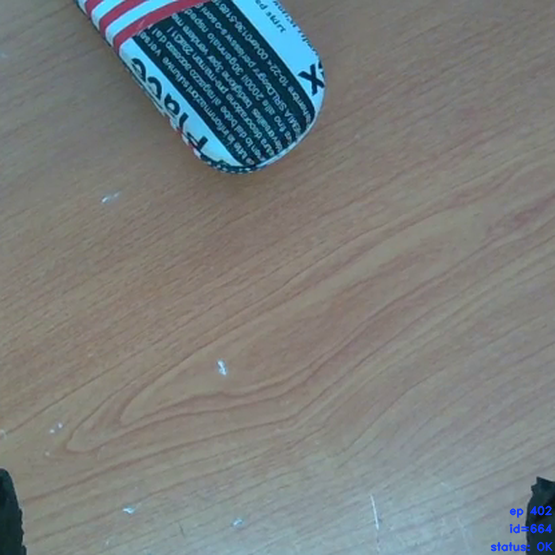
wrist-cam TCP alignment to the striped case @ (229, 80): Left: 0.02 meters, up: 0.06 meters.
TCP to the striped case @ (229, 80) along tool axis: 0.14 meters.
